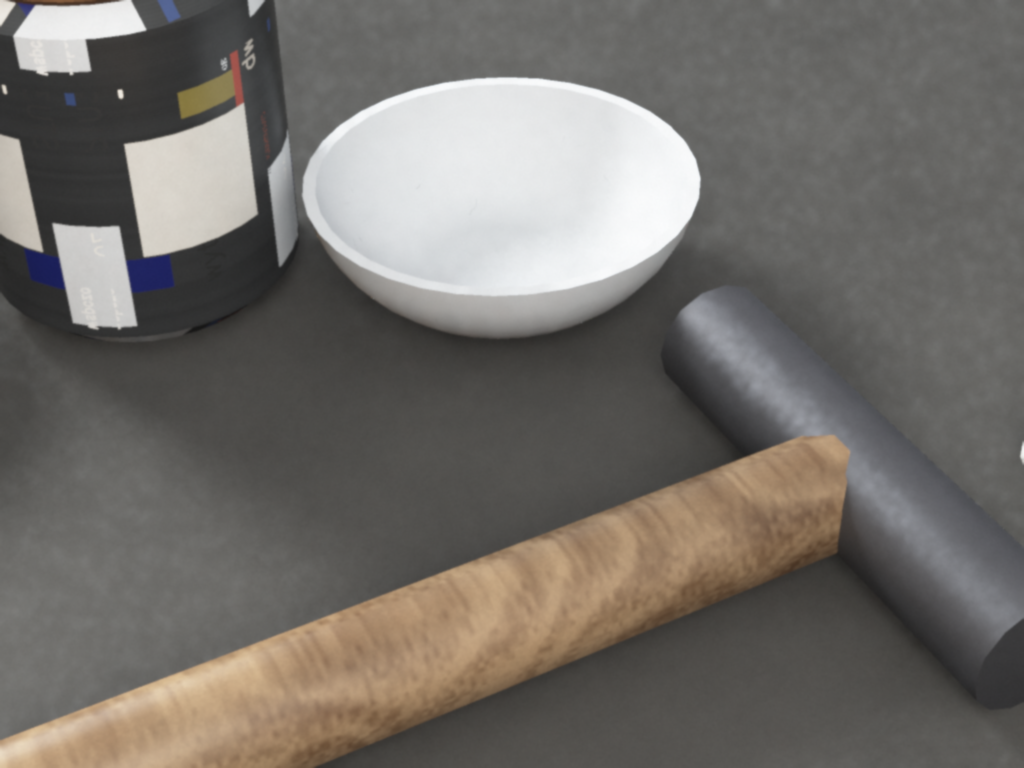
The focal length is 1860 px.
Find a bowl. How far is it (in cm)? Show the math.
Pixel: (501, 203)
Opposite edges: (306, 208), (693, 208)
Apparent span = 693 - 306 = 387 px
True span ≈ 9.0 cm
Depth = focal length × true span / apparent span = 1860 × 9.0 / 387 = 43.3 cm
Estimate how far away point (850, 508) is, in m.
0.36
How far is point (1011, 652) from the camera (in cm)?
33.9
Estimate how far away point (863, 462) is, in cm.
36.7
